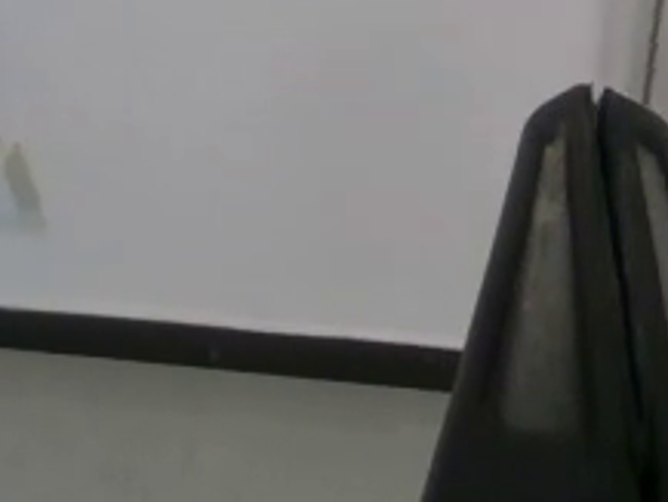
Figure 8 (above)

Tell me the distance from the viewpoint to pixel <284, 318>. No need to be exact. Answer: 38 inches.
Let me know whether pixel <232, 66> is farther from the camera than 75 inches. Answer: No.
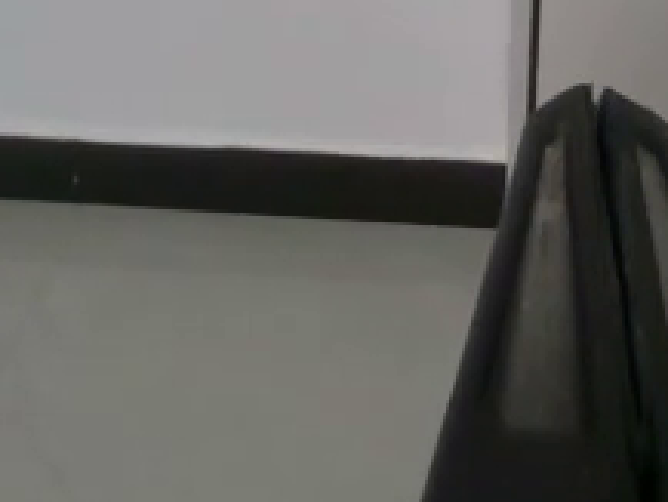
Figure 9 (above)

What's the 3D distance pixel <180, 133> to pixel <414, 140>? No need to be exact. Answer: 7 inches.
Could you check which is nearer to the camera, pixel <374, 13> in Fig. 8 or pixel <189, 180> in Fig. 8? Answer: Pixel <374, 13> in Fig. 8.
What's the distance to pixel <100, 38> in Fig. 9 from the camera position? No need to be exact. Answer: 29 inches.
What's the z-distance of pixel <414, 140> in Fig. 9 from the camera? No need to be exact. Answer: 29 inches.
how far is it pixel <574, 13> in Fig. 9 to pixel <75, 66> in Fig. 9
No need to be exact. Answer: 19 inches.
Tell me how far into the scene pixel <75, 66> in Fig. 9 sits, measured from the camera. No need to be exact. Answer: 30 inches.
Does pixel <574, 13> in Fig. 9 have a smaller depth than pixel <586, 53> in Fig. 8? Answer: Yes.
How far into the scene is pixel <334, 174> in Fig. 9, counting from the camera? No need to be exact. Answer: 30 inches.
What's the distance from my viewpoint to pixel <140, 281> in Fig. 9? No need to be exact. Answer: 31 inches.
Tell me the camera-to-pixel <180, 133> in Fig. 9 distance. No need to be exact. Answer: 31 inches.
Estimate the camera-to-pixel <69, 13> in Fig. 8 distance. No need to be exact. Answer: 31 inches.
